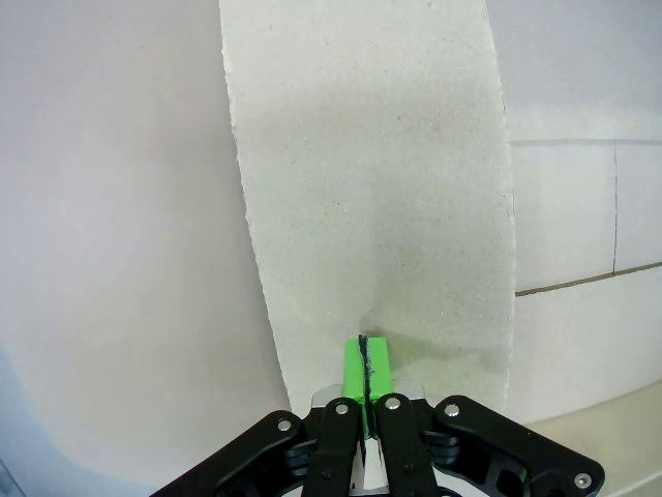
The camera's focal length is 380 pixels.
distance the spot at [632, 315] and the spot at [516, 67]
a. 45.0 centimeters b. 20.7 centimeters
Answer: b. 20.7 centimeters
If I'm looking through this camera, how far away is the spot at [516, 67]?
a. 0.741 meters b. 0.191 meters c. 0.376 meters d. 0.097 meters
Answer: b. 0.191 meters
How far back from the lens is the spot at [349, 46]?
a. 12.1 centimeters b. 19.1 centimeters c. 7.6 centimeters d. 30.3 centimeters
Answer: a. 12.1 centimeters
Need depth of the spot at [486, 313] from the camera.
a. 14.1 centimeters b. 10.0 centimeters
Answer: a. 14.1 centimeters
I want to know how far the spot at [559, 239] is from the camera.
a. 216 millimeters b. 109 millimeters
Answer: a. 216 millimeters
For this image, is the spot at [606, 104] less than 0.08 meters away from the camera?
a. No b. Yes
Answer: a. No
